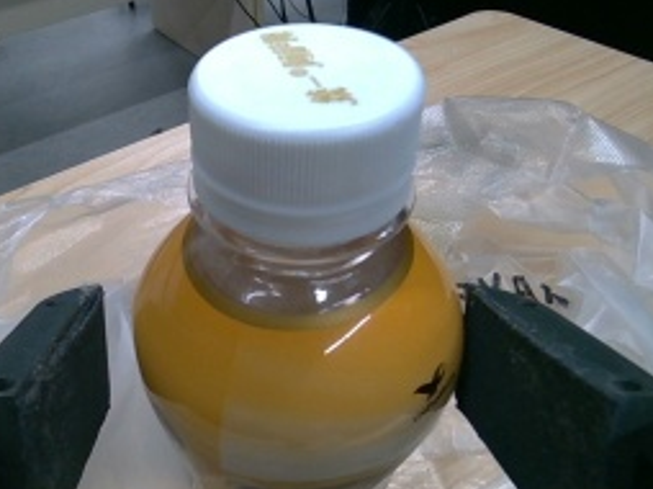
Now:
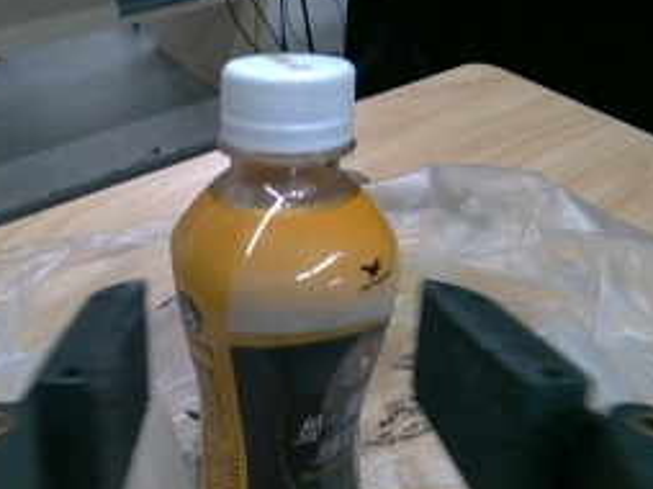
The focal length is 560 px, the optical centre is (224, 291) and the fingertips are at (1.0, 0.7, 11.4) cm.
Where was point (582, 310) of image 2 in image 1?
[618, 251]
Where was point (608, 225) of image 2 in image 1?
[648, 156]
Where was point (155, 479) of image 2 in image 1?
[145, 450]
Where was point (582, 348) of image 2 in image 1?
[619, 294]
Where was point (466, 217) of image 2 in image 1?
[486, 154]
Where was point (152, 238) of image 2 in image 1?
[141, 190]
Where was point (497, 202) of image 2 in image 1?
[520, 136]
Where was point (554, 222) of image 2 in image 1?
[584, 156]
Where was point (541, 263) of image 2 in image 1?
[570, 205]
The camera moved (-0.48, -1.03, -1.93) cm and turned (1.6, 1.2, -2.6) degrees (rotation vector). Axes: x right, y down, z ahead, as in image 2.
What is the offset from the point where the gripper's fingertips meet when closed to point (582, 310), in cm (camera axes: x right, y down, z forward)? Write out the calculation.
Same point in image 1: (618, 251)
Lens distortion: small
With the camera's turn undone = (618, 251) rotated by (-1.6, -1.2, 2.6) degrees = (601, 285)
Parallax in y = 285 − 310 = -25 px
Pixels from centre = 285 − 291 = -6 px
Depth = (focal length × move down − pixels from centre × move ahead) / parallax = (560 × (-1.03) − (-6) × (-1.93)) / (-25) = (-576.8 − 11.58) / (-25) = -588.38 / (-25) = 23.5 cm
Right of the camera = (x − centre x) × depth / focal length = (582 − 224) × 23.5 / 560 = 15.0 cm
Down from the camera = (y − centre y) × depth / focal length = (310 − 291) × 23.5 / 560 = 0.8 cm
From the fingertips = (right, down, depth) − fingertips = (15.0, 0.8, 23.5) − (1.0, 0.7, 11.4) = (14.0, 0.1, 12.1) cm
Between the fingers? no
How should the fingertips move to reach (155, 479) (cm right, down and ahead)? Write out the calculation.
Same point in image 1: (145, 450)
Lens distortion: small
With the camera's turn undone = (145, 450) rotated by (-1.6, -1.2, 2.6) degrees = (125, 464)
Parallax in x = 125 − 155 = -30 px
Pixels from centre = 125 − 224 = -99 px
Depth = (focal length × move right − pixels from centre × move ahead) / parallax = (560 × (-0.48) − (-99) × (-1.93)) / (-30) = (-268.8 − 191.07) / (-30) = -459.87 / (-30) = 15.3 cm
Right of the camera = (x − centre x) × depth / focal length = (155 − 224) × 15.3 / 560 = -1.9 cm
Down from the camera = (y − centre y) × depth / focal length = (479 − 291) × 15.3 / 560 = 5.1 cm
From the fingertips = (right, down, depth) − fingertips = (-1.9, 5.1, 15.3) − (1.0, 0.7, 11.4) = (-2.9, 4.4, 3.9) cm
Between the fingers? no
